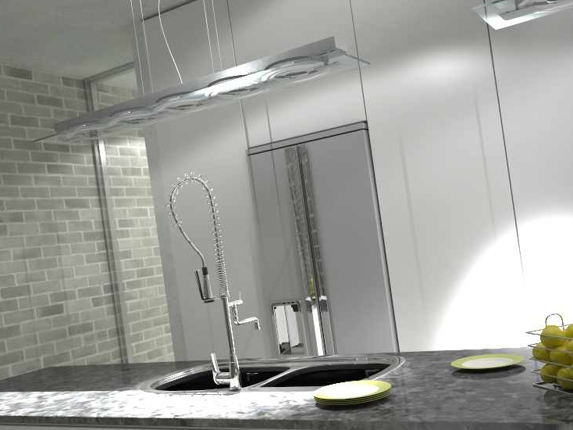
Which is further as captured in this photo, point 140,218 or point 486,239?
point 140,218

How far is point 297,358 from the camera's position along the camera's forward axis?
275 centimetres

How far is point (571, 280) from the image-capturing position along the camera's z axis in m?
3.23

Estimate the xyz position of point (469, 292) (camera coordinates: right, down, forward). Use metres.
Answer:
(0.91, 0.39, 3.46)

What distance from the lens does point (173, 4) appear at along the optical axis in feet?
14.1

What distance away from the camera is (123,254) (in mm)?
5449

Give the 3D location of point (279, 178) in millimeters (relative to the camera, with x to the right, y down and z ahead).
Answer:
(-39, -205, 3930)

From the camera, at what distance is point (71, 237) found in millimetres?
5236

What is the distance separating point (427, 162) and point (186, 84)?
140cm

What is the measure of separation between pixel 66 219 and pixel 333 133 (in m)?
2.47

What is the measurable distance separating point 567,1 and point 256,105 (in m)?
2.15

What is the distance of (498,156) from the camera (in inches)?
133

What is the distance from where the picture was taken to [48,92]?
17.3 ft

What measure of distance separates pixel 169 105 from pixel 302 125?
1305mm

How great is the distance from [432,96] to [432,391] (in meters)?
1.98

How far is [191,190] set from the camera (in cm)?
429

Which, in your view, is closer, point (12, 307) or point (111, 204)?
point (12, 307)

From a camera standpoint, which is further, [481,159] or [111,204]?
[111,204]

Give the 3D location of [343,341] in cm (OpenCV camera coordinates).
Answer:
(31, 69, 376)

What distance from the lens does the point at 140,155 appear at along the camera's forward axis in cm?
533

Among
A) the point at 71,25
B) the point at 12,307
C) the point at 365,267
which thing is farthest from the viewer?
the point at 12,307

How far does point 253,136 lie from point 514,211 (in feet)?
4.99

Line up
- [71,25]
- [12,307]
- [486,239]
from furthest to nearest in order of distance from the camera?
1. [12,307]
2. [71,25]
3. [486,239]
